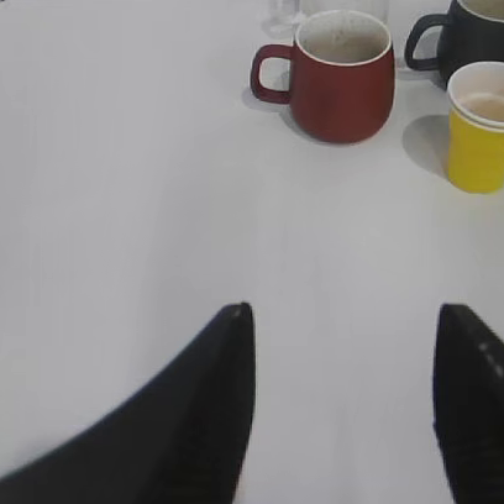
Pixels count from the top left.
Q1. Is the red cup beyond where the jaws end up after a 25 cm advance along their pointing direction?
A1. Yes.

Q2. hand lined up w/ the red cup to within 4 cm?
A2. Yes.

